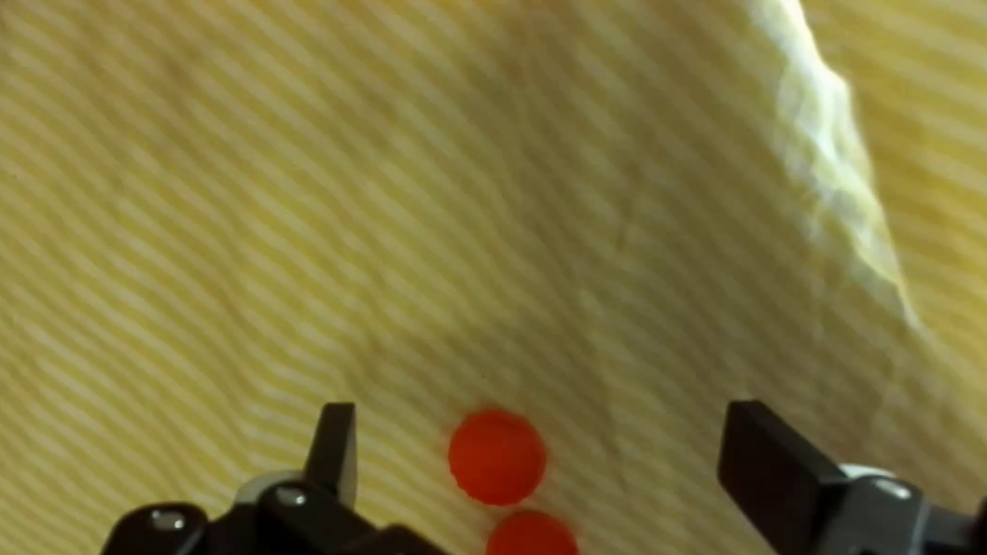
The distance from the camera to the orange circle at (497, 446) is 9 inches.
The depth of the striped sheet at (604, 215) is 8 inches.
